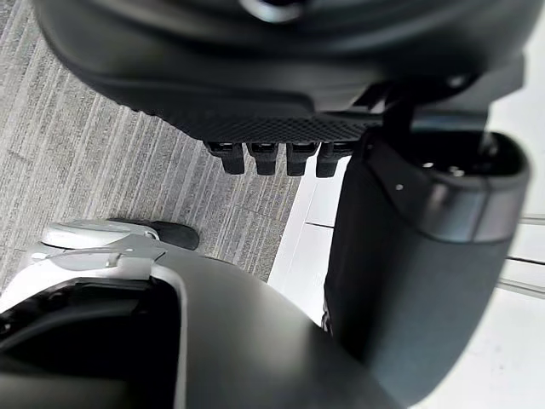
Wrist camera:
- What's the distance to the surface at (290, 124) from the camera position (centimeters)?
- 7.5 cm or so.
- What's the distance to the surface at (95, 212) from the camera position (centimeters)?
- 52.0 cm or so.
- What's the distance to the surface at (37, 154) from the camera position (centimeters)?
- 47.3 cm or so.
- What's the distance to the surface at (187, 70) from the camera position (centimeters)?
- 4.4 cm or so.
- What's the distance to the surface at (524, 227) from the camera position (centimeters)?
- 24.3 cm or so.
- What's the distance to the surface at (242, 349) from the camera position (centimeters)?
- 4.9 cm or so.
